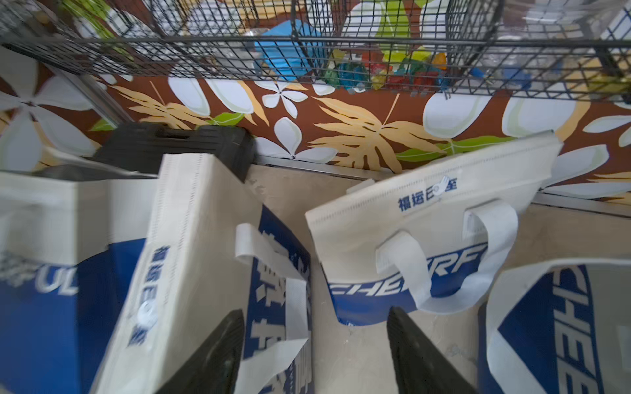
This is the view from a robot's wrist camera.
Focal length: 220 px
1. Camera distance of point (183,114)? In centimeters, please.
53.0 cm
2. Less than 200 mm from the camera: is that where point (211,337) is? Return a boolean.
true
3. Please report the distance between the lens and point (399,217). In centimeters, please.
16.5 cm
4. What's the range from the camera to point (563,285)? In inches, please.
7.7 in
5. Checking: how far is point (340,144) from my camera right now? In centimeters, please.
46.9 cm
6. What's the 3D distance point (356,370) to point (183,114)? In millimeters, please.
598 mm
